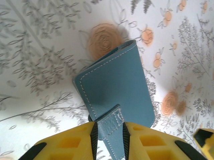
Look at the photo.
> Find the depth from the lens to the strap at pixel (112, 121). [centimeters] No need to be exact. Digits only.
11
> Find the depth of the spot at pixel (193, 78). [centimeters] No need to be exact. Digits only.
23
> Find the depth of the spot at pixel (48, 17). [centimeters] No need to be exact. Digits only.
10
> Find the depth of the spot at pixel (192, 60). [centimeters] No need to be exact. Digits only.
22
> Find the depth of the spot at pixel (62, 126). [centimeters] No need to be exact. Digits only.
12
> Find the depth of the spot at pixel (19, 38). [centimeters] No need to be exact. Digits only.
9
